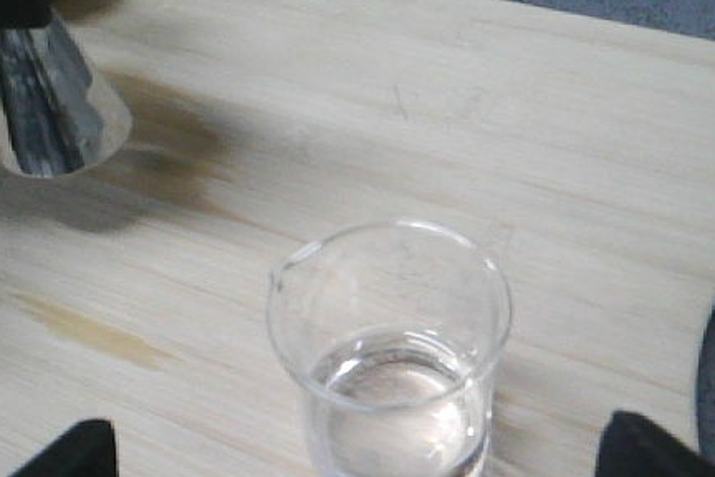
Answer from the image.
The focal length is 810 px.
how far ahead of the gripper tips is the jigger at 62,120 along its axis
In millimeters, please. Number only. 139
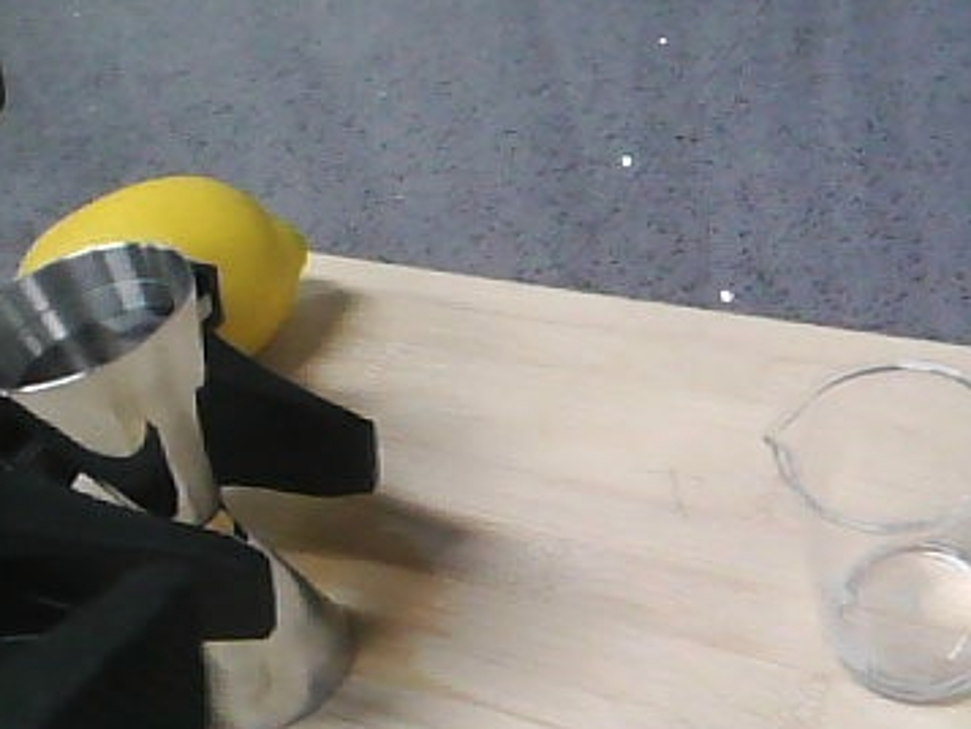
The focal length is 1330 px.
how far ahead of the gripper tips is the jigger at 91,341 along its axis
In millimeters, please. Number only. 161
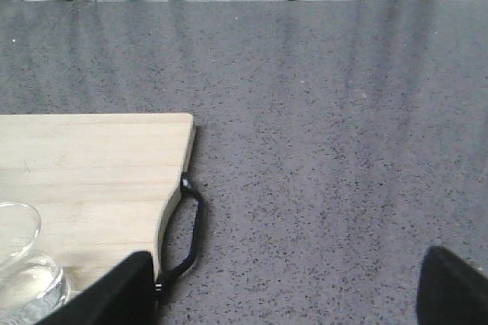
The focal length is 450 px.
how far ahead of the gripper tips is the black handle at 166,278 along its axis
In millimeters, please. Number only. 149
